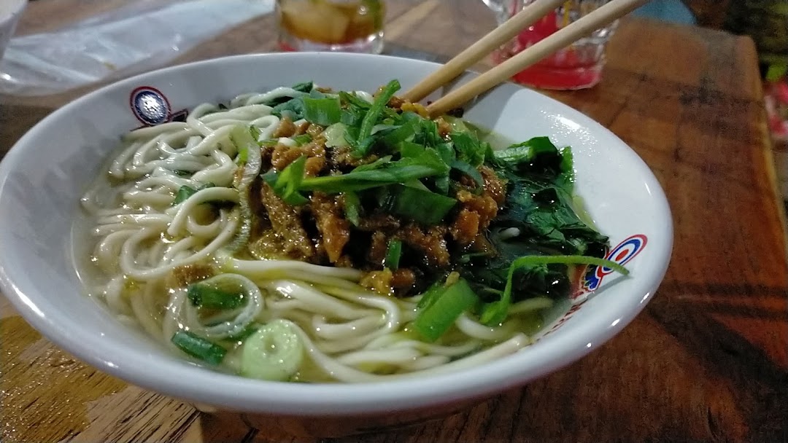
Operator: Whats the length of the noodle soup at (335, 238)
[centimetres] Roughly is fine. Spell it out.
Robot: fifteen centimetres
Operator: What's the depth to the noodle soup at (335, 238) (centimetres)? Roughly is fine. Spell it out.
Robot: twenty centimetres
